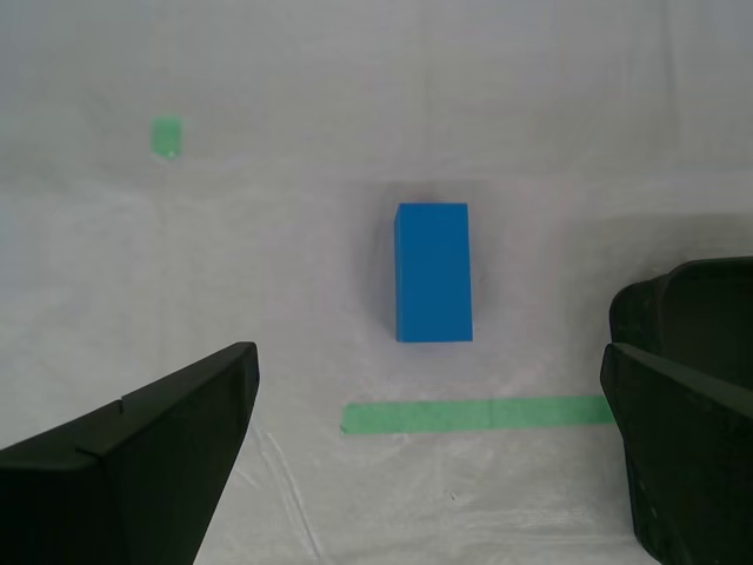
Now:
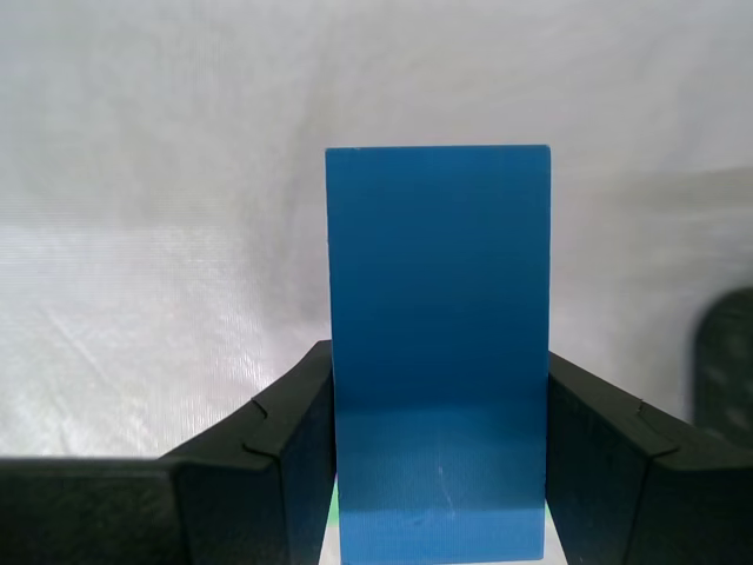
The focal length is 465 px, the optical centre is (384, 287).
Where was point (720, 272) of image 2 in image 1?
[625, 276]
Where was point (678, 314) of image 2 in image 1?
[603, 301]
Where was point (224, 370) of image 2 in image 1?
[338, 333]
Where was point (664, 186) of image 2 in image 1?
[587, 227]
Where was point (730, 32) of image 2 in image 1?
[612, 147]
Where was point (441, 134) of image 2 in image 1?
[461, 199]
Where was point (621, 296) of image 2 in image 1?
[569, 289]
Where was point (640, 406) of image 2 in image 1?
on the gripper
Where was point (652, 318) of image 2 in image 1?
[588, 303]
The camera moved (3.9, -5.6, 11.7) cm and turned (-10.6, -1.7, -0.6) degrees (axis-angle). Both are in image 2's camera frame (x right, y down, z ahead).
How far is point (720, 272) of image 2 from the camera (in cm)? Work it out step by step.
Same point in image 1: (625, 276)
Lens distortion: small
Corrected for the turn = (625, 276) rotated by (10.6, 1.7, 0.6) degrees = (649, 190)
Disparity in y = 190 - 272 = -82 px
Pixels from centre = 190 - 287 = -97 px
Depth = (focal length · move down - pixels from centre · move ahead) / disparity = (465 · (-5.6) - (-97) · 11.7) / (-82) = (-2604 - (-1134.9)) / (-82) = -1469.1 / (-82) = 17.9 cm
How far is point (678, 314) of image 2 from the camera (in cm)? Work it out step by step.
Same point in image 1: (603, 301)
Lens distortion: small
Corrected for the turn = (603, 301) rotated by (10.6, 1.7, 0.6) degrees = (623, 216)
Disparity in y = 216 - 314 = -98 px
Pixels from centre = 216 - 287 = -71 px
Depth = (focal length · move down - pixels from centre · move ahead) / disparity = (465 · (-5.6) - (-71) · 11.7) / (-98) = (-2604 - (-830.7)) / (-98) = -1773.3 / (-98) = 18.1 cm
